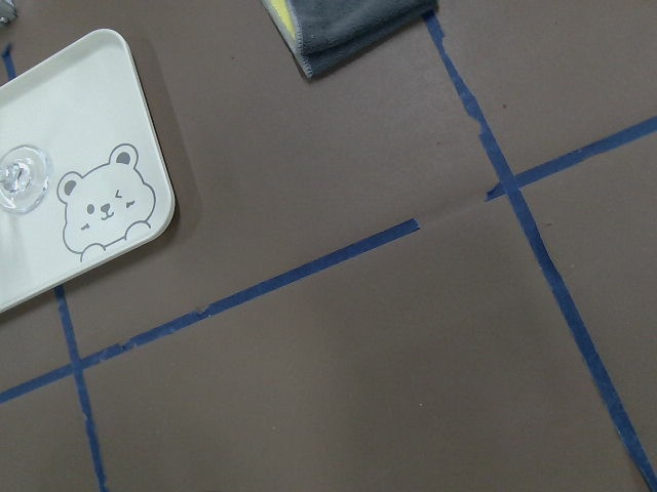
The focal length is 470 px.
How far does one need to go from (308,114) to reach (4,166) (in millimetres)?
318

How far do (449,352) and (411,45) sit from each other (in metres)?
0.244

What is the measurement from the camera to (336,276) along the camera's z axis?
37.3 centimetres

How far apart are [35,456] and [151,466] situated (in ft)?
0.393

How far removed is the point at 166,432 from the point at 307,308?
0.517ft

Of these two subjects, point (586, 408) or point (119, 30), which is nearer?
point (586, 408)

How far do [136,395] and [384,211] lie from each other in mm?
260

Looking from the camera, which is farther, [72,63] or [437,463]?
[72,63]

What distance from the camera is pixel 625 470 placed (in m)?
0.302

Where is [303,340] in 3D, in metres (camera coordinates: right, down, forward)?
(-0.021, 0.076, 0.372)

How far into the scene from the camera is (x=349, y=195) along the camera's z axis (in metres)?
0.380

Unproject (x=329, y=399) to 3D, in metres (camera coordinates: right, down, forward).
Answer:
(-0.001, 0.118, 0.360)

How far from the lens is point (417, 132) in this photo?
0.372m

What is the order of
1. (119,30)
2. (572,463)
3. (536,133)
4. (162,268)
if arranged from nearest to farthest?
(572,463)
(536,133)
(162,268)
(119,30)

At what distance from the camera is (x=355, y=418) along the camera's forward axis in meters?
0.353

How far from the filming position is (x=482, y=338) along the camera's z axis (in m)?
0.337

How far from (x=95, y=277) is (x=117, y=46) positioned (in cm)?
22.6

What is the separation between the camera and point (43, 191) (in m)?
0.460

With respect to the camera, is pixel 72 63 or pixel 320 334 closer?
pixel 320 334

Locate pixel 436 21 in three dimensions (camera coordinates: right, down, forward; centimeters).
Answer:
(8.6, -18.0, 38.2)

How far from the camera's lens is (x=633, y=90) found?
0.335m

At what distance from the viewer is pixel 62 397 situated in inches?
16.64

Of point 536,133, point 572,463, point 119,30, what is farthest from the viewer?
point 119,30
